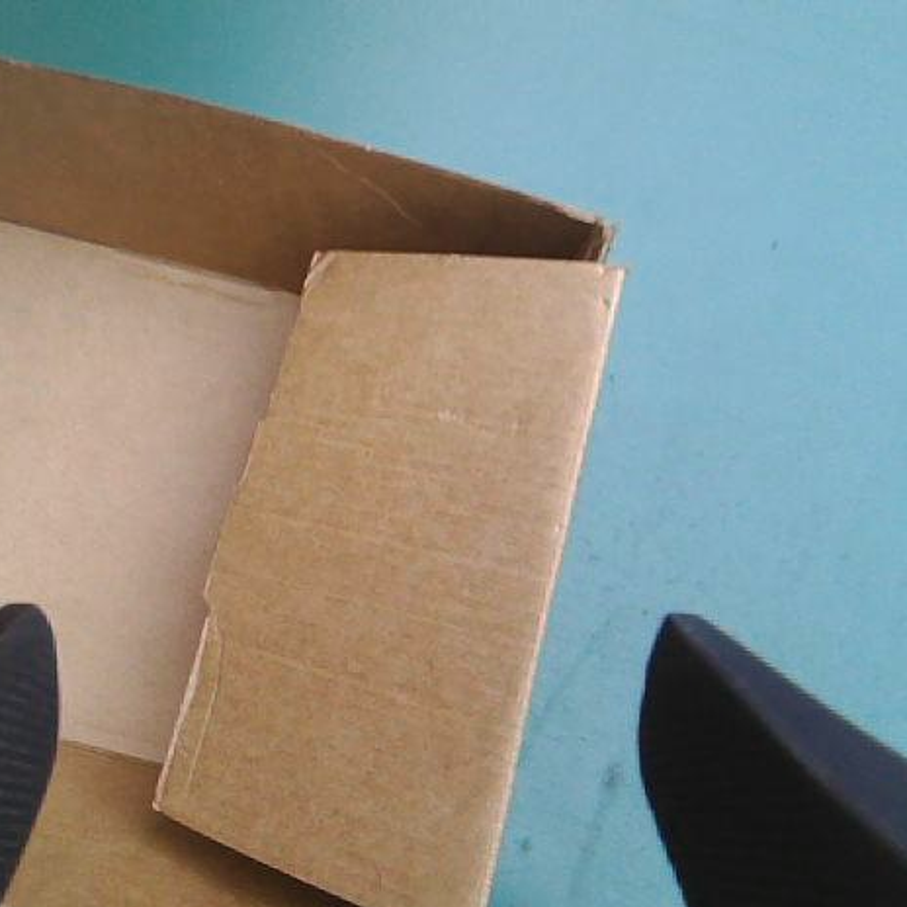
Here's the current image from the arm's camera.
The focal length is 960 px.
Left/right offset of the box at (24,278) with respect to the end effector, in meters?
I'd say 0.122 meters to the left.

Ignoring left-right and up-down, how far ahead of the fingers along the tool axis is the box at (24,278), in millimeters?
Approximately 259 millimeters.

